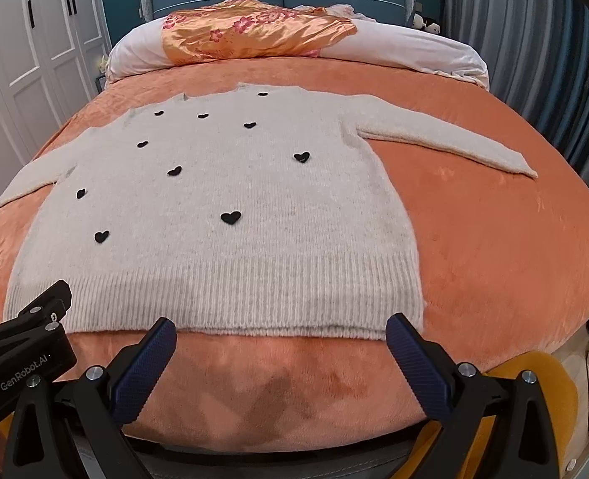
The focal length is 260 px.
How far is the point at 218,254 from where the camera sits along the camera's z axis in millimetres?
211

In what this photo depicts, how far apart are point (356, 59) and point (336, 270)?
881mm

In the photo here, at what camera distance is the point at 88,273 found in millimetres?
193

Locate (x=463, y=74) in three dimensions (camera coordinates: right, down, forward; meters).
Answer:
(0.773, -0.732, 0.794)

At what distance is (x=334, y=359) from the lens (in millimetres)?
168

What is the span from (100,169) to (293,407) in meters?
0.41

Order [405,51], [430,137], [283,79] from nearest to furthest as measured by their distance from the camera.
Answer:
[430,137] → [283,79] → [405,51]

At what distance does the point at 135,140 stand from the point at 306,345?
41.3 cm

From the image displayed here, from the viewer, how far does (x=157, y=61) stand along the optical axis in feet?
2.43

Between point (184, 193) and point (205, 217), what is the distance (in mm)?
53

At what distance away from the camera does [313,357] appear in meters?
0.17

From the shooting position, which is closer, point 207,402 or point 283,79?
point 207,402

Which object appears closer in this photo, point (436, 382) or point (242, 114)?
point (436, 382)

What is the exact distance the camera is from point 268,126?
35.8 centimetres

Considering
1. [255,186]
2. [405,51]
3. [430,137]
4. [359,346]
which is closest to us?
[359,346]

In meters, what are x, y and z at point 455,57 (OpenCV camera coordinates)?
(0.715, -0.782, 0.744)

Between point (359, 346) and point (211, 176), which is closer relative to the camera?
point (359, 346)

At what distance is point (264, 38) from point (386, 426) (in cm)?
102.1

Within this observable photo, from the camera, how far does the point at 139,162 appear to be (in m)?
0.31

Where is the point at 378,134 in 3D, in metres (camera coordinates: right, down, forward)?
(0.129, -0.158, 0.356)

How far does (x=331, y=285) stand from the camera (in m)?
0.19

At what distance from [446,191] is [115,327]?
0.39 m

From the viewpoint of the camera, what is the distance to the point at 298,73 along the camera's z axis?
0.60m
